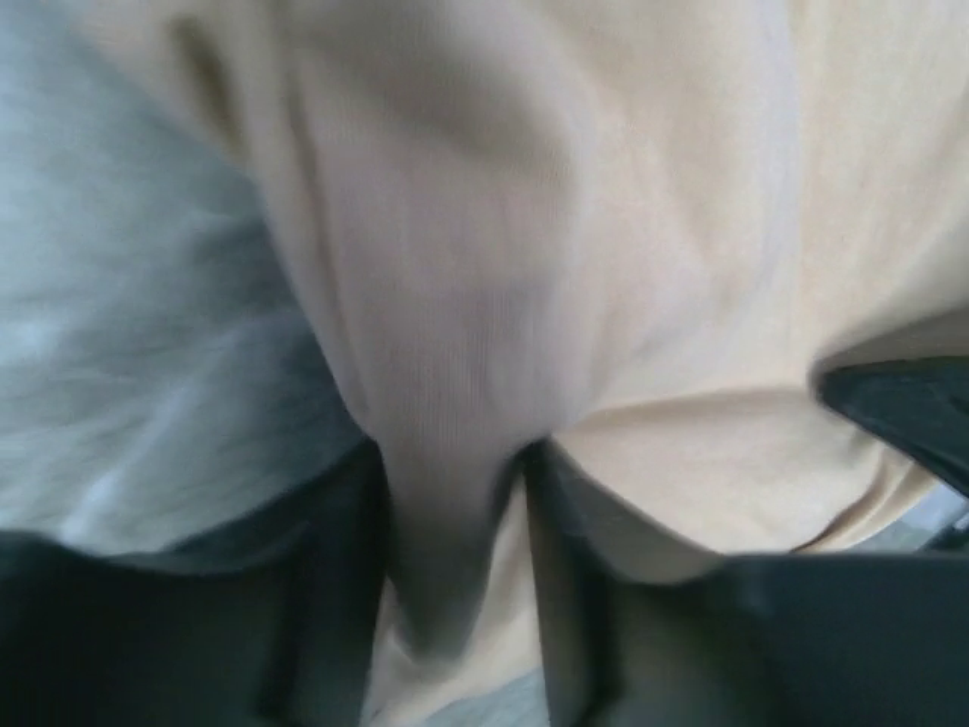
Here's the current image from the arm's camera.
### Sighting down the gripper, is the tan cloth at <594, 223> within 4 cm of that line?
nope

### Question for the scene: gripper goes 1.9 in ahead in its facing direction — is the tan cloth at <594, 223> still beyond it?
nope

